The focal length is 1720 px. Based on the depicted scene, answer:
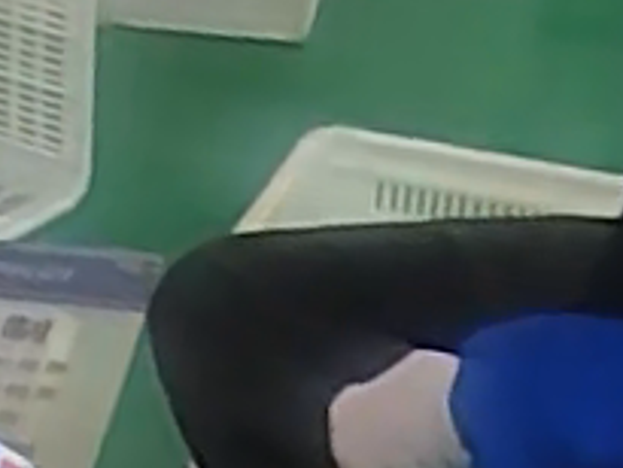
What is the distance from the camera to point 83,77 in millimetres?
2273

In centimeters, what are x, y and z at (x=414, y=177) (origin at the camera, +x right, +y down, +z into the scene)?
(10.2, -5.6, 174.3)

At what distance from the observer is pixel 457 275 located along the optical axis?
1.174m

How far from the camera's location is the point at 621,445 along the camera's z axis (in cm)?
76.2

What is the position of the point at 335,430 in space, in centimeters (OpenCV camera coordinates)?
(1.3, 11.1, 99.1)

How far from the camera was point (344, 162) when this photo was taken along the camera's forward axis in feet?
5.895

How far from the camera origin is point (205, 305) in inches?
48.00

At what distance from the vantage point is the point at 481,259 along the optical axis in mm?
1168

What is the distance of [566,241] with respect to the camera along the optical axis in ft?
3.742

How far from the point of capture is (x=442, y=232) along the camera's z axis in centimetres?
119.7

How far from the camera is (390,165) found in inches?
69.39
